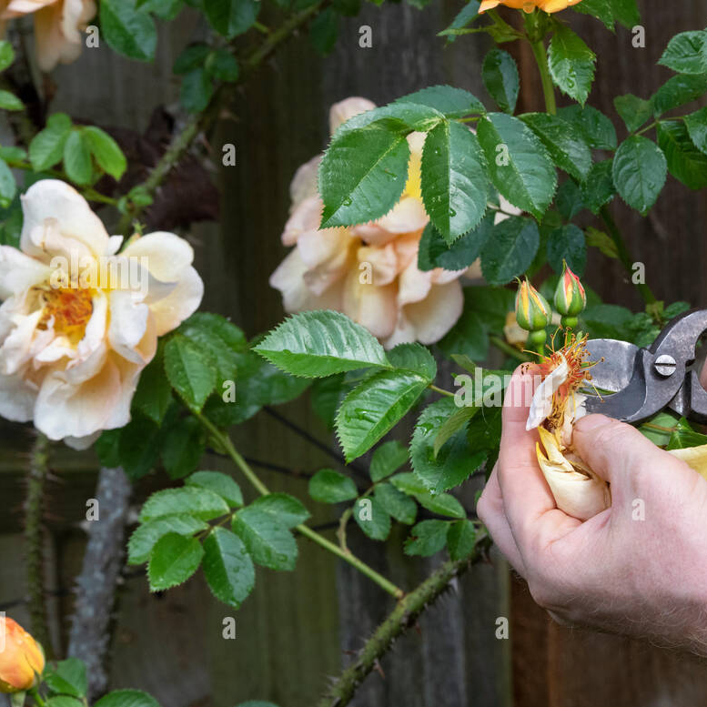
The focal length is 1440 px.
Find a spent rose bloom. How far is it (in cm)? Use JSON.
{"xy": [75, 314], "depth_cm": 73.1}
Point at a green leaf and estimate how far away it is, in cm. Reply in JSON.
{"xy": [321, 345], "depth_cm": 60.3}
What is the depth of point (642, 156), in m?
0.653
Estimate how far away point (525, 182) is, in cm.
59.8
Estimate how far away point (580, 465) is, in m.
0.652
